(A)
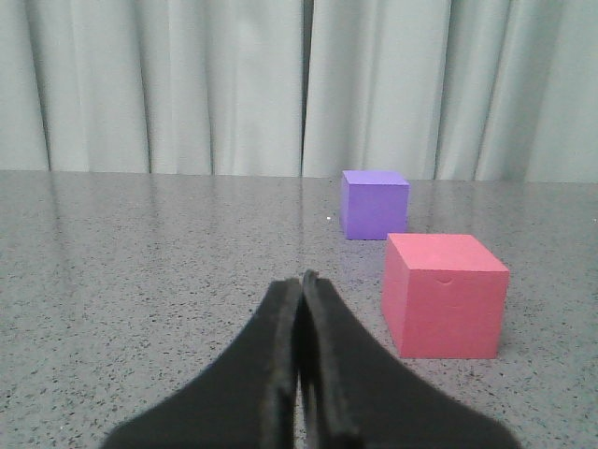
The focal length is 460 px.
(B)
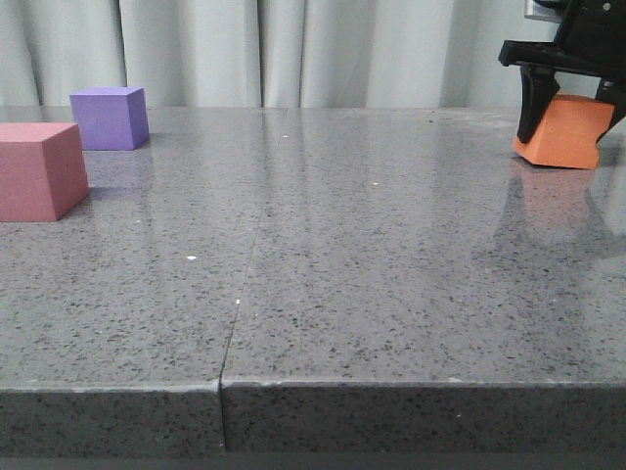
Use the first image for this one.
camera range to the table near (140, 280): 37.9 cm
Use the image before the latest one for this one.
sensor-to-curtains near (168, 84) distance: 68.3 cm
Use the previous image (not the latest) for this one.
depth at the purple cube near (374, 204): 46.5 cm
